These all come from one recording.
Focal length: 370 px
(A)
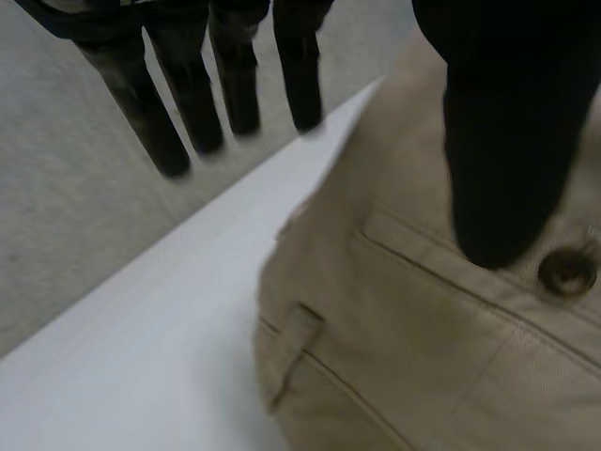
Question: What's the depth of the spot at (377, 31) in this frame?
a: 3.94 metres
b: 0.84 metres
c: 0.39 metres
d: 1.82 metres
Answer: b

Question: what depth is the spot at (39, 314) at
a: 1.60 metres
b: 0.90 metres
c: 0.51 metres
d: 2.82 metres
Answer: c

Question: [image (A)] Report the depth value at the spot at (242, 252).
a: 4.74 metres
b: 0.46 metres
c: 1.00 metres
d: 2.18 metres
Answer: b

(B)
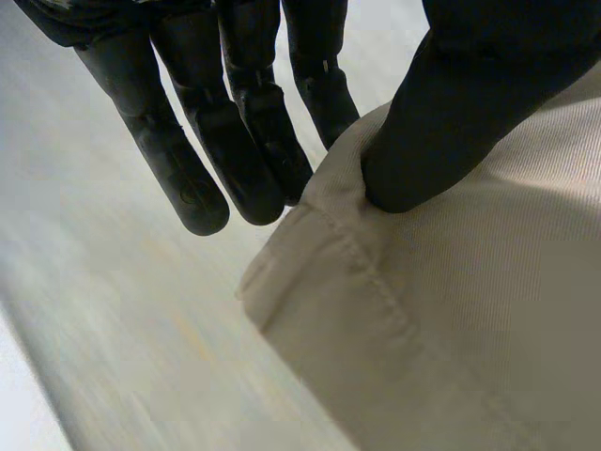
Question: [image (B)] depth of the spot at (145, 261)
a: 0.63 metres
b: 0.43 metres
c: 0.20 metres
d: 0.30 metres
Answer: a

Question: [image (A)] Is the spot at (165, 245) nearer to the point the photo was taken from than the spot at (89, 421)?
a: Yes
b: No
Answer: b

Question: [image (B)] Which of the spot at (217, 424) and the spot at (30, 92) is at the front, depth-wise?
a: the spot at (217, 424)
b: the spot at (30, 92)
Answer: a

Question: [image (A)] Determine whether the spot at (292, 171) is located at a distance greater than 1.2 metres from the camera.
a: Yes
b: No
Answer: b

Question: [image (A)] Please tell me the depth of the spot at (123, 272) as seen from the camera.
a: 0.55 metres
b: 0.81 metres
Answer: a

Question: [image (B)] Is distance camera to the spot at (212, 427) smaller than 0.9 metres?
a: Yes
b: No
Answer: a

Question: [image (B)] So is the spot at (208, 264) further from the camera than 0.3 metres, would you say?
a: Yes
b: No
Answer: a

